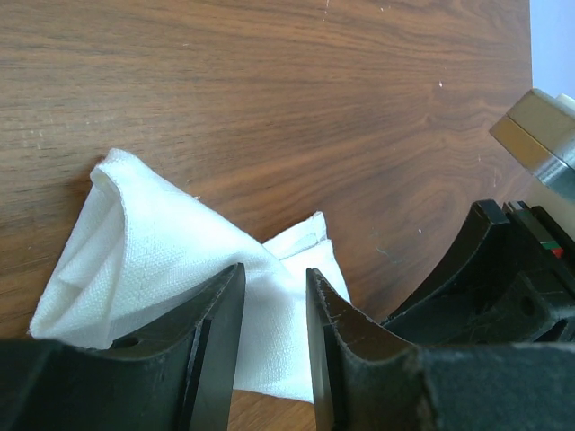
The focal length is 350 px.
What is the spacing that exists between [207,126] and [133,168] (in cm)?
4.5

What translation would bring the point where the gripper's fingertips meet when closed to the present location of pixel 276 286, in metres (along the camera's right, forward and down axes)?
(0.000, 0.019, 0.008)

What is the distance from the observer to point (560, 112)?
0.12 m

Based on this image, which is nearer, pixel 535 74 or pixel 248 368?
pixel 248 368

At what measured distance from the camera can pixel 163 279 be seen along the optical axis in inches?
4.97

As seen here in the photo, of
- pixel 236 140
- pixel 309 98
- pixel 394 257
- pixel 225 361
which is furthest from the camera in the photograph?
pixel 394 257

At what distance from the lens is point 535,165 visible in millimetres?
126

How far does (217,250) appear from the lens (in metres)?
0.14

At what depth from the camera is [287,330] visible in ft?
0.54

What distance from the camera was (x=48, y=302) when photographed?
4.47 inches

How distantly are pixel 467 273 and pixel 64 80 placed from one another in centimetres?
20.0

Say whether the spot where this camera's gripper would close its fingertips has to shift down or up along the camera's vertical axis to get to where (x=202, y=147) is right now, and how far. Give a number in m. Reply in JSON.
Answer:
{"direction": "up", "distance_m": 0.056}

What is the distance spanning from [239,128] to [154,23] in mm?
55

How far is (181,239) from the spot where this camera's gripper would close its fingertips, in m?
0.04

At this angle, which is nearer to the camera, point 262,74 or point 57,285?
point 57,285

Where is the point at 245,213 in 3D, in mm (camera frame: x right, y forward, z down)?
(-23, 172, -3)

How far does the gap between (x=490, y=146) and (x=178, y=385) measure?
46.6cm

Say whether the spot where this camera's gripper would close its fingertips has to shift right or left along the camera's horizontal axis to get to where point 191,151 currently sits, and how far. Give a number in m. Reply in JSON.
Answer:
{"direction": "left", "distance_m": 0.036}

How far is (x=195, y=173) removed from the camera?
0.503ft

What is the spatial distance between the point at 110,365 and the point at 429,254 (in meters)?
0.31

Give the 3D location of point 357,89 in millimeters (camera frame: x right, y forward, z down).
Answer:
(43, 234, -87)

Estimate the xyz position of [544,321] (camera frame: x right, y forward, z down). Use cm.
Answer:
(9.7, 13.4, 4.0)

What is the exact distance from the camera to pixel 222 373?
0.10m

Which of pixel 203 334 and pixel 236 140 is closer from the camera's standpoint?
pixel 203 334

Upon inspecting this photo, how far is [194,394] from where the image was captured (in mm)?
71

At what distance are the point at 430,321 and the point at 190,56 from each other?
7.47 inches

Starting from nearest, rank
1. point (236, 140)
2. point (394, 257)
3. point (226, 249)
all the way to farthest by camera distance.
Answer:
1. point (226, 249)
2. point (236, 140)
3. point (394, 257)
